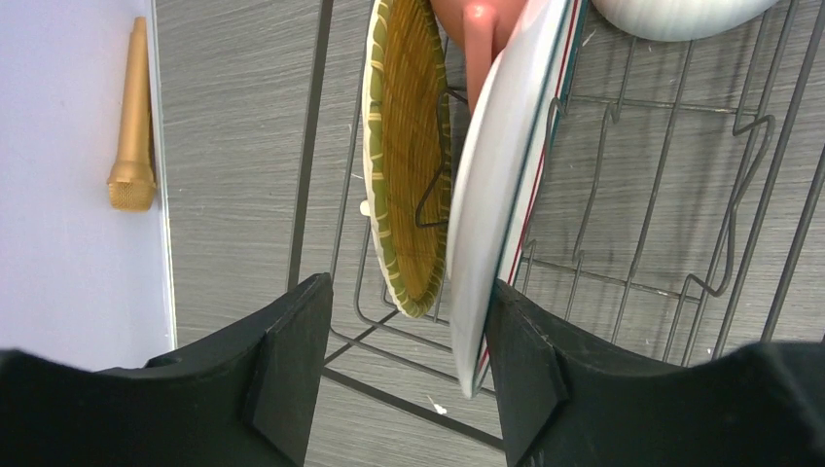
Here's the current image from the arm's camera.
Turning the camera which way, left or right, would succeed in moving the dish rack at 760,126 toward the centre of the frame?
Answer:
right
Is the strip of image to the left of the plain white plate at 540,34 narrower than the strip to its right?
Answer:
no
